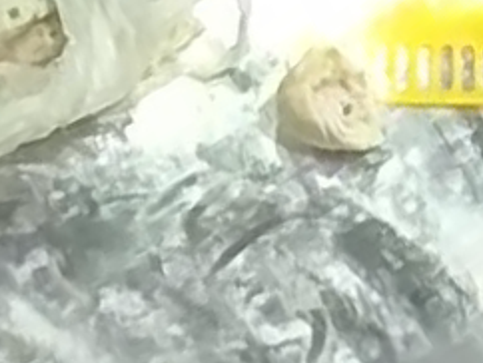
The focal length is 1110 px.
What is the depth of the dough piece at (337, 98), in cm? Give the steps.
Edge pixels: (276, 107), (384, 108)
True size ≈ 5.5 cm
Size in pixels = √((384 - 276)² + (108 - 107)²) = 108 px
Distance = focal length × true size / size in pixels = 1110 × 5.5 / 108 = 56.5 cm
